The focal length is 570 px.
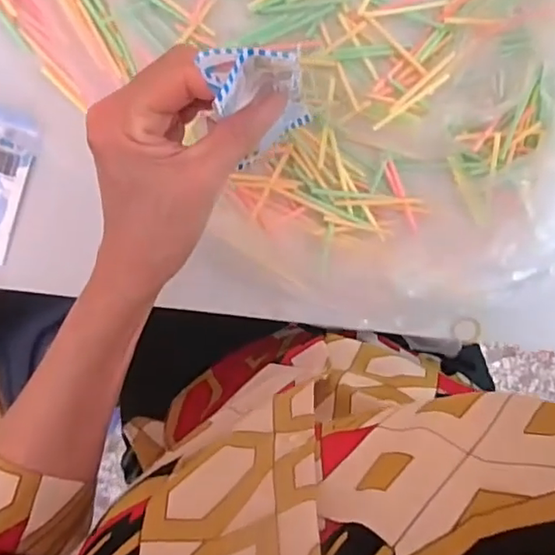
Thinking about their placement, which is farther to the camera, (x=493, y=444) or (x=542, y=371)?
(x=542, y=371)

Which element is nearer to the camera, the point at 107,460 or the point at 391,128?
the point at 391,128

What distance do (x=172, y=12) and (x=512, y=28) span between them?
0.782 ft

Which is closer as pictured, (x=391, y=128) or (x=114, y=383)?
(x=114, y=383)

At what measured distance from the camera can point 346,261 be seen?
1.257ft

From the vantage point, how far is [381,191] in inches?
16.09

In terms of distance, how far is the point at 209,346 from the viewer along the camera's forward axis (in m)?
0.573

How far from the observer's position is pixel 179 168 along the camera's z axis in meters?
0.260

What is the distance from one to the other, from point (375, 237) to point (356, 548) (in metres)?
0.221

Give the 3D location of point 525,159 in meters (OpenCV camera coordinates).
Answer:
(0.173, -0.083, 0.390)

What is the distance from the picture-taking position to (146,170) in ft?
0.840

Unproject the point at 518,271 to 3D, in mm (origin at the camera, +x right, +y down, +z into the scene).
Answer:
(165, -4, 386)

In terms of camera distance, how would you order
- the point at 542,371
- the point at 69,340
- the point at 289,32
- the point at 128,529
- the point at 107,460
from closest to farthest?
the point at 128,529 < the point at 69,340 < the point at 289,32 < the point at 107,460 < the point at 542,371

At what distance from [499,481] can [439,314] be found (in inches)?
7.51

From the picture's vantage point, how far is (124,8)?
379 mm

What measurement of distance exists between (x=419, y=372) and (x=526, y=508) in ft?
0.652

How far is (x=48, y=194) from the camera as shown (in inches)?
16.16

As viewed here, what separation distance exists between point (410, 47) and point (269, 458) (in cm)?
28.8

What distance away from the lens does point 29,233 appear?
1.351ft

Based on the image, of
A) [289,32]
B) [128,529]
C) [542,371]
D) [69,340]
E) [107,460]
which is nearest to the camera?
[128,529]

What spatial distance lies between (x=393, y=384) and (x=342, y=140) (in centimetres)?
17.2

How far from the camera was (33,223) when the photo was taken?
411 mm

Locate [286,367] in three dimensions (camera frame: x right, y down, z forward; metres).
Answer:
(0.007, 0.062, 0.411)
